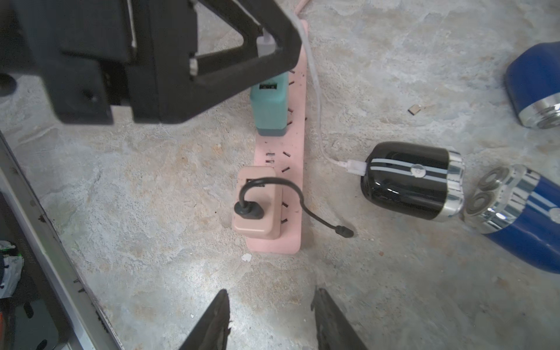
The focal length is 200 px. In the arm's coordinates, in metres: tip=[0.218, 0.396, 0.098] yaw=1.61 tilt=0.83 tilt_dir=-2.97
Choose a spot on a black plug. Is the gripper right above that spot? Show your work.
Black plug: pixel (253, 213)
Where the gripper would land: (285, 282)
Gap right in the picture ≈ -0.012 m
Gap up in the picture ≈ 0.040 m
Picture right, in the arm's axes = (cos(yaw), sin(yaw)) = (cos(1.61), sin(1.61)) = (-0.039, 0.999)
Picture up, in the arm's axes = (-sin(yaw), cos(yaw)) = (-0.999, -0.039)
Move = gap right · picture right + gap up · picture up = -0.012 · (-0.039, 0.999) + 0.040 · (-0.999, -0.039) = (-0.039, -0.014) m
Target = tip + move = (0.218, 0.396) + (-0.039, -0.014) = (0.179, 0.382) m
Distance to move = √((-0.039)² + (-0.014)²) = 0.041 m
Lined up (within 0.02 m)? 0.041 ≥ 0.02, so no
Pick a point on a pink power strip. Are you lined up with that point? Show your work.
Pink power strip: pixel (278, 152)
Where the gripper would land: (285, 282)
Gap right in the picture ≈ -0.002 m
Gap up in the picture ≈ 0.101 m
Picture right, in the arm's axes = (cos(yaw), sin(yaw)) = (cos(1.61), sin(1.61)) = (-0.039, 0.999)
Picture up, in the arm's axes = (-sin(yaw), cos(yaw)) = (-0.999, -0.039)
Move = gap right · picture right + gap up · picture up = -0.002 · (-0.039, 0.999) + 0.101 · (-0.999, -0.039) = (-0.101, -0.006) m
Target = tip + move = (0.218, 0.396) + (-0.101, -0.006) = (0.117, 0.390) m
Distance to move = √((-0.101)² + (-0.006)²) = 0.101 m
Lined up (within 0.02 m)? 0.101 ≥ 0.02, so no
